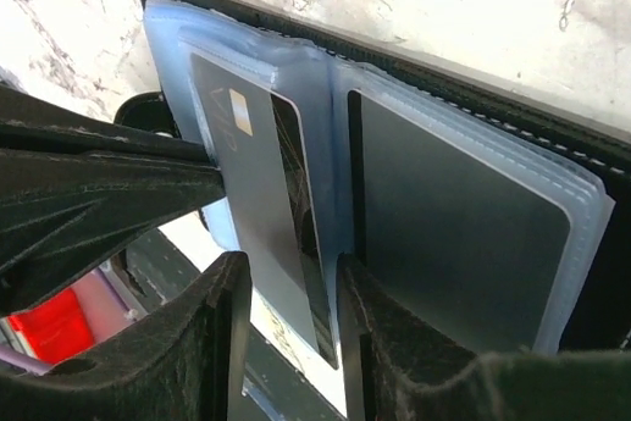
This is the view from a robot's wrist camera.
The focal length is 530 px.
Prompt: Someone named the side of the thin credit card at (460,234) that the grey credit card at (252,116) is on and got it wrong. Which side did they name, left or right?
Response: right

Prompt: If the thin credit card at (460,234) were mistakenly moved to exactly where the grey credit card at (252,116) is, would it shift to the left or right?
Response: left

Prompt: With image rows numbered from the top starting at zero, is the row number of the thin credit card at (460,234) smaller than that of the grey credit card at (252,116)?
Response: no

